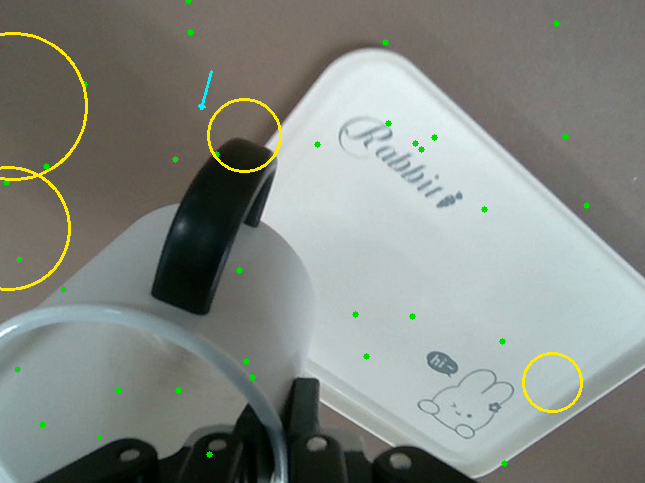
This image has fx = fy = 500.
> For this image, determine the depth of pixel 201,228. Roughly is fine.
That's 11 cm.
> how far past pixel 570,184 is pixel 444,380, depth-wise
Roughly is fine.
7 cm behind.
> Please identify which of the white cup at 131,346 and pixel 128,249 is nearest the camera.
Pretty sure it's pixel 128,249.
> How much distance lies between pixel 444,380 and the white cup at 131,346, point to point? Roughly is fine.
Close to 26 cm.
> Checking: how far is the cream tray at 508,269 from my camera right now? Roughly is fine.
Depth: 33 cm.
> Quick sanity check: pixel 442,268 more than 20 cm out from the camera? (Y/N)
Y
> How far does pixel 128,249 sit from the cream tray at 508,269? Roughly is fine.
26 cm or so.
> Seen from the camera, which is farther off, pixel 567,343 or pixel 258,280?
I'd go with pixel 567,343.
